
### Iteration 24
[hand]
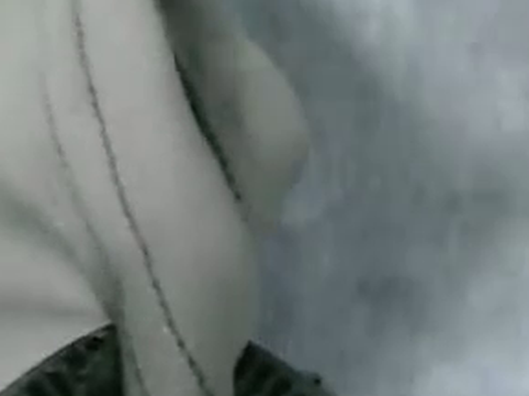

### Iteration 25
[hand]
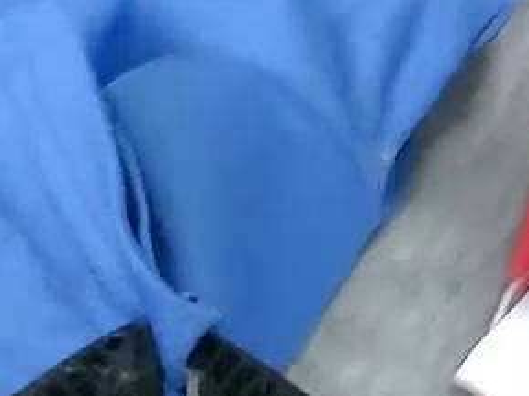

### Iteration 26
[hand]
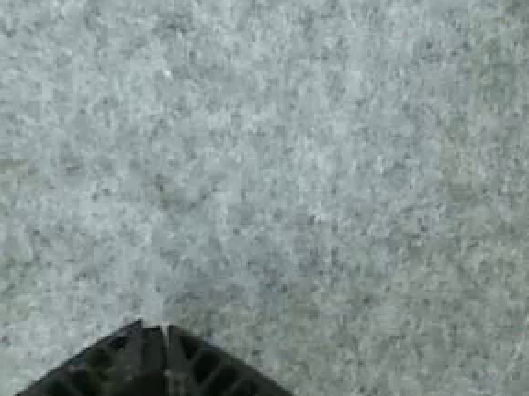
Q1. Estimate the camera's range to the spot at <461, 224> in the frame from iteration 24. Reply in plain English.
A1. About 17.2 cm from the camera.

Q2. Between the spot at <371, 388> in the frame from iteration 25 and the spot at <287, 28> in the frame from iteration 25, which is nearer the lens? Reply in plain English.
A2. Closer: the spot at <287, 28> in the frame from iteration 25

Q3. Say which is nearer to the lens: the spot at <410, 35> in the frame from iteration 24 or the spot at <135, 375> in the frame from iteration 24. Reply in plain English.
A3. the spot at <135, 375> in the frame from iteration 24

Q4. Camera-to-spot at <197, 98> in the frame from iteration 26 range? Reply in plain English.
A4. Close to 14.6 cm.

